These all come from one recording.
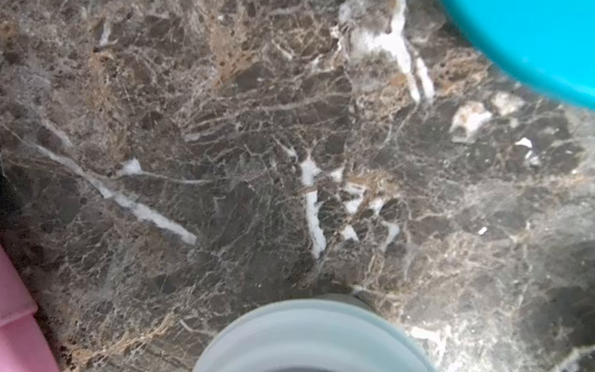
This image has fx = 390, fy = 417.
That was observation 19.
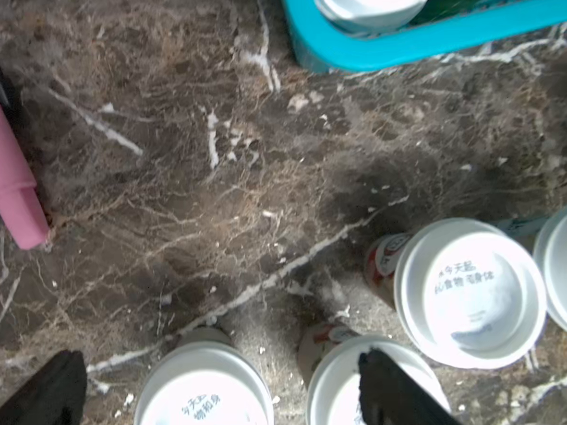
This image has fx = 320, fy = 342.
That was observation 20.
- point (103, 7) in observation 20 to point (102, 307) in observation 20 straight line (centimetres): 21.1
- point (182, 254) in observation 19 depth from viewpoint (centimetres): 17.2
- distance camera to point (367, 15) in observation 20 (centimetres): 17.7
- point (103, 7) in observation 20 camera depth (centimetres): 21.4
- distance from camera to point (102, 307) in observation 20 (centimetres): 21.8
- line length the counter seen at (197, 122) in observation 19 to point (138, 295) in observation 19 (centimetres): 7.7
